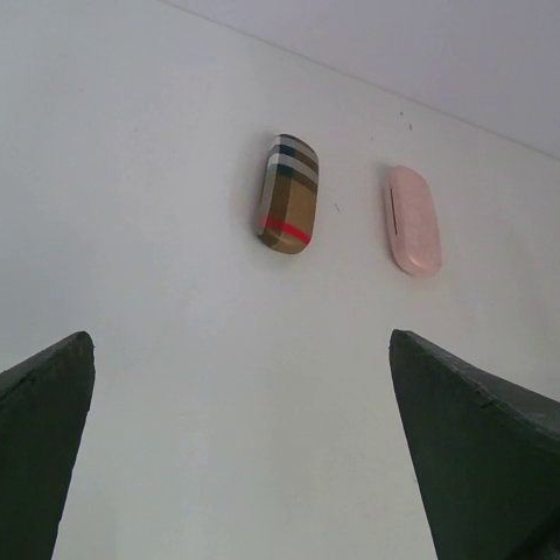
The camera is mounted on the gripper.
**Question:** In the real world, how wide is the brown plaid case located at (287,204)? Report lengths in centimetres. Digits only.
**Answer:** 5.7

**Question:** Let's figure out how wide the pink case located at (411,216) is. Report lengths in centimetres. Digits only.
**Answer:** 5.8

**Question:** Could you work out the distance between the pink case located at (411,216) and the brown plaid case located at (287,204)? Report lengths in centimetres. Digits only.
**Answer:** 16.7

